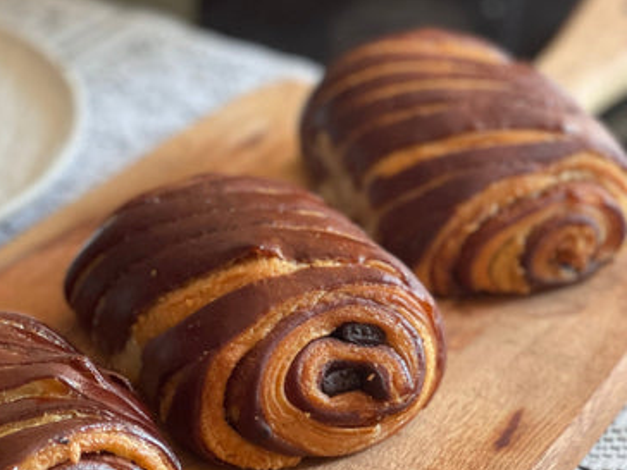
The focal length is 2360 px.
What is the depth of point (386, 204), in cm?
70.3
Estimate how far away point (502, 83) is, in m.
0.718
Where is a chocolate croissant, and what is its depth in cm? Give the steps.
Location: (259, 321)
Edge pixels: (83, 252), (431, 389)
Size in pixels = sqrt((431 - 83)**2 + (389 - 252)**2) = 374 px
Physical size ~ 10.0 cm
Depth = focal length * physical size / size in pixels = 2360 * 10.0 / 374 = 63.1 cm
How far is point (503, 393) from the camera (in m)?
0.670
